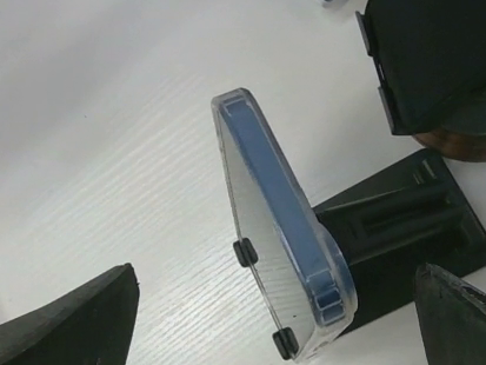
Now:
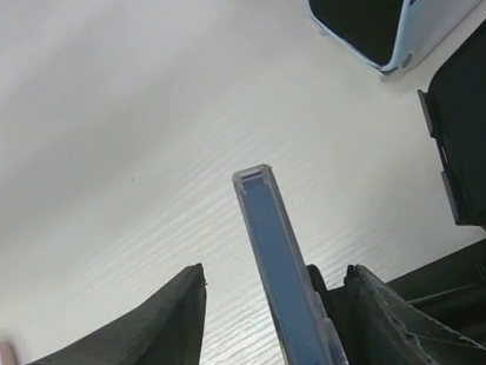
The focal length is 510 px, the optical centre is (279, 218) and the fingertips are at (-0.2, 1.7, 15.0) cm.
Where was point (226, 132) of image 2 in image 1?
[176, 65]
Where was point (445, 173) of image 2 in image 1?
[381, 88]
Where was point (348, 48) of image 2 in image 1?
out of view
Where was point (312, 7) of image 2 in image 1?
out of view
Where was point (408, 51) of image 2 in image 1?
out of view
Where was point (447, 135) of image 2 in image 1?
[383, 52]
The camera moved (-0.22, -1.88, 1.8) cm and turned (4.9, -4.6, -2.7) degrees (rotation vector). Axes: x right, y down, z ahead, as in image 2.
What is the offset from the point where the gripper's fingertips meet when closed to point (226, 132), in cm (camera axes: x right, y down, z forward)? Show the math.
In image 1: (176, 65)
Lens distortion: small
Without the rotation = (176, 65) rotated by (-4.9, 4.6, 2.7) degrees = (226, 109)
Parallax in y = 109 - 132 = -23 px
Pixels from centre = 109 - 218 = -109 px
Depth = (focal length * move down - pixels from centre * move ahead) / parallax = (510 * (-1.88) - (-109) * 1.8) / (-23) = (-958.8 - (-196.2)) / (-23) = -762.6 / (-23) = 33.2 cm
Right of the camera = (x - centre x) * depth / focal length = (226 - 279) * 33.2 / 510 = -3.5 cm
Down from the camera = (y - centre y) * depth / focal length = (132 - 218) * 33.2 / 510 = -5.6 cm
From the fingertips = (right, down, depth) - fingertips = (-3.5, -5.6, 33.2) - (-0.2, 1.7, 15.0) = (-3.3, -7.3, 18.2) cm
Would closing now pinch that exact spot? no
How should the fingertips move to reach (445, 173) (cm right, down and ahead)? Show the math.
In image 1: (381, 88)
Lens distortion: small
Without the rotation = (381, 88) rotated by (-4.9, 4.6, 2.7) degrees = (427, 137)
Parallax in y = 137 - 173 = -36 px
Pixels from centre = 137 - 218 = -81 px
Depth = (focal length * move down - pixels from centre * move ahead) / parallax = (510 * (-1.88) - (-81) * 1.8) / (-36) = (-958.8 - (-145.8)) / (-36) = -813 / (-36) = 22.6 cm
Right of the camera = (x - centre x) * depth / focal length = (445 - 279) * 22.6 / 510 = 7.4 cm
Down from the camera = (y - centre y) * depth / focal length = (173 - 218) * 22.6 / 510 = -2.0 cm
From the fingertips = (right, down, depth) - fingertips = (7.4, -2.0, 22.6) - (-0.2, 1.7, 15.0) = (7.6, -3.7, 7.6) cm
Would closing now pinch that exact spot? no
